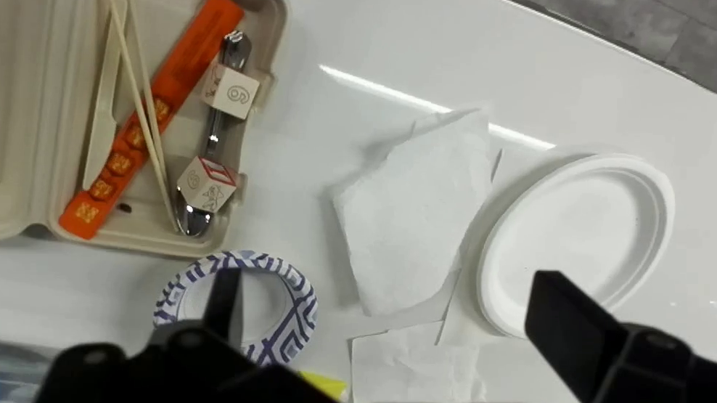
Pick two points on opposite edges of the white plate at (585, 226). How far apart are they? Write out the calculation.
Actual size ≈ 21.8 cm
Edges: (477, 272), (673, 208)
Apparent size = √((673 - 477)² + (272 - 208)²) = 206 px
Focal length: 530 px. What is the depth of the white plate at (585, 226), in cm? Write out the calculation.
Depth = focal length × actual size / apparent size = 530 × 21.8 / 206 = 56.1 cm
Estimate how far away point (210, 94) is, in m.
0.391
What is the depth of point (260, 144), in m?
0.454
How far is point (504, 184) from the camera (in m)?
0.520
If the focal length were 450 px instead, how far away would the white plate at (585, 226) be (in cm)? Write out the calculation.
Depth = focal length × actual size / apparent size = 450 × 21.8 / 206 = 47.6 cm
